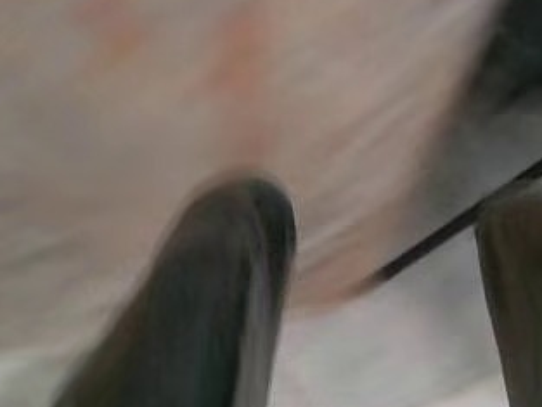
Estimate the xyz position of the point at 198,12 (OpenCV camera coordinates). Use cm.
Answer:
(-4.0, -10.6, 39.4)

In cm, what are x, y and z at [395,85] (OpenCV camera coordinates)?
(8.6, -8.1, 47.4)

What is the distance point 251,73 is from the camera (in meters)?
0.437

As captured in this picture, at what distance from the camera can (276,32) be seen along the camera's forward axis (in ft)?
1.367

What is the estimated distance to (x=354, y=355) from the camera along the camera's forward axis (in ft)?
3.019

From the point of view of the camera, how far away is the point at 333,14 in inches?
16.39

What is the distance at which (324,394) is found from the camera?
880mm

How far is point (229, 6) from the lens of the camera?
39.5cm

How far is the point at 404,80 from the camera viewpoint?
18.57 inches

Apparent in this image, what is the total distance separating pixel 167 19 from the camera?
393 millimetres

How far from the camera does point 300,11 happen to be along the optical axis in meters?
0.409
